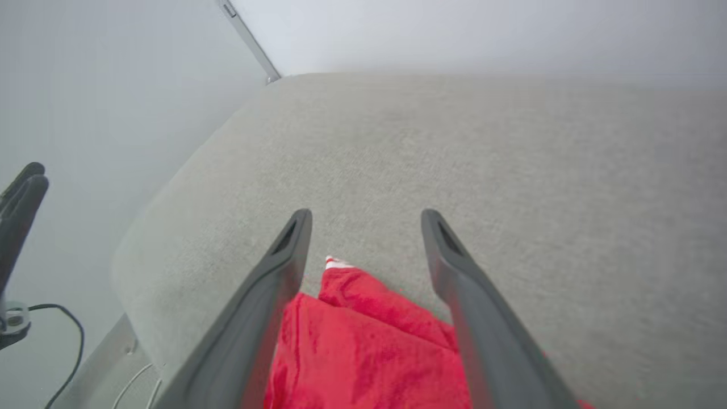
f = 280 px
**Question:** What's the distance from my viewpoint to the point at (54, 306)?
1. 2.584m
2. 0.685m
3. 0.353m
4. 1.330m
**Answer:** 2

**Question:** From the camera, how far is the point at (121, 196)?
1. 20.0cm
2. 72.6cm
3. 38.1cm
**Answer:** 2

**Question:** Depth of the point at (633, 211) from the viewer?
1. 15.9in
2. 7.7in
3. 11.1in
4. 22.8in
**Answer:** 2

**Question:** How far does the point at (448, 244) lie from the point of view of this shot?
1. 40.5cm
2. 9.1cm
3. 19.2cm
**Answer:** 2

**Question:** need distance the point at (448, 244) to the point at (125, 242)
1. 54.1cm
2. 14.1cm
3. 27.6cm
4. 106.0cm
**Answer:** 1

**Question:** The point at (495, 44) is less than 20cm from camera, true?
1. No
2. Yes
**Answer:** 1

